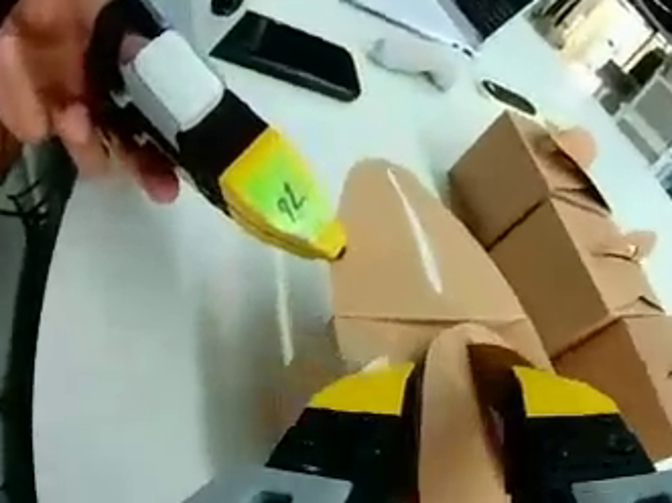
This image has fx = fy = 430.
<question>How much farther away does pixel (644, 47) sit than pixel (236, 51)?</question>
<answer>Around 347.1 centimeters</answer>
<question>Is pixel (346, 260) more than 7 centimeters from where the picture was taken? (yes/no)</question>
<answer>Yes</answer>
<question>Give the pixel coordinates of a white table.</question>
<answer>(169, 349)</answer>
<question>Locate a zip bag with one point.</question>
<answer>No zip bag visible</answer>
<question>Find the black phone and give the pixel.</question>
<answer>(285, 55)</answer>
